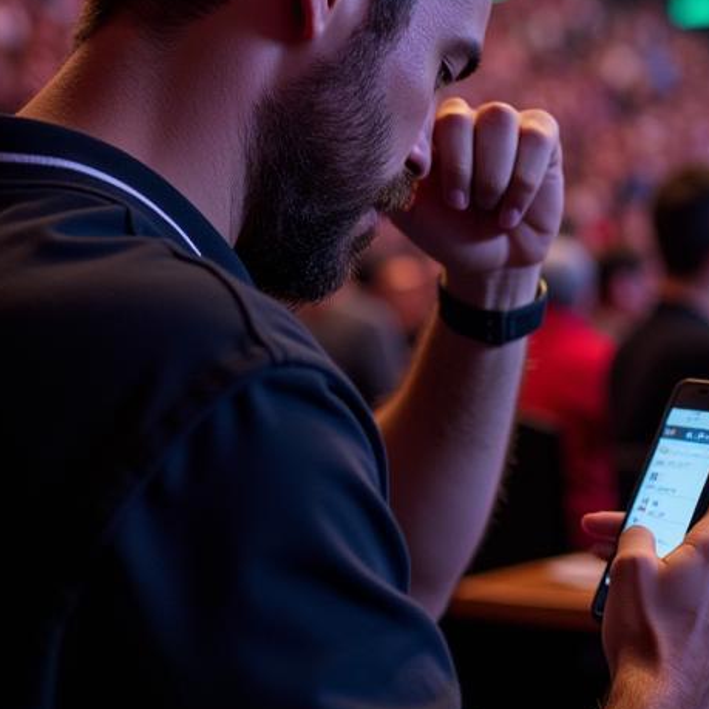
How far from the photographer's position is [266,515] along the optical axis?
0.77 m

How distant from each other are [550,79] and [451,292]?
12723 mm

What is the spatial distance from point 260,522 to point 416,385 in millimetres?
786

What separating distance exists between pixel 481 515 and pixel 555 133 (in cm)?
37

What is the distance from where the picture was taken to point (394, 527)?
85 centimetres

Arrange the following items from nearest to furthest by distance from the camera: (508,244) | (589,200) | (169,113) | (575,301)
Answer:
(169,113) < (508,244) < (575,301) < (589,200)

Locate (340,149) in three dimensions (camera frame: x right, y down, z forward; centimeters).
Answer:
(-1, -14, 103)

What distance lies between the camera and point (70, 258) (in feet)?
2.77

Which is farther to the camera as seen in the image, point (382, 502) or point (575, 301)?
point (575, 301)

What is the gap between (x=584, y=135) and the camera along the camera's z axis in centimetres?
1238

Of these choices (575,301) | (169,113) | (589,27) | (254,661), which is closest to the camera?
(254,661)

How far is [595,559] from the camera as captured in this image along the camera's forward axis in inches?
130

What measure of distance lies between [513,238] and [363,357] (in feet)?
11.0

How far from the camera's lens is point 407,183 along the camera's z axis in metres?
1.15

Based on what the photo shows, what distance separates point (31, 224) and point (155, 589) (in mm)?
228

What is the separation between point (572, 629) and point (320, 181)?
228 cm

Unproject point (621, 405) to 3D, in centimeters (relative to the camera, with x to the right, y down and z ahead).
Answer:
(68, 13, 391)

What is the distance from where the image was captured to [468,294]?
4.97 ft

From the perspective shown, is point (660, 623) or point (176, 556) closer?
point (176, 556)

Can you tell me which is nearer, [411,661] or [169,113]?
[411,661]

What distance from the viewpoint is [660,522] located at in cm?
121

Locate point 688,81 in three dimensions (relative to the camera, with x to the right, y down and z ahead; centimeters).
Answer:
(366, -300, 1655)

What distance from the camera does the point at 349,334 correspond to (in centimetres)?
491
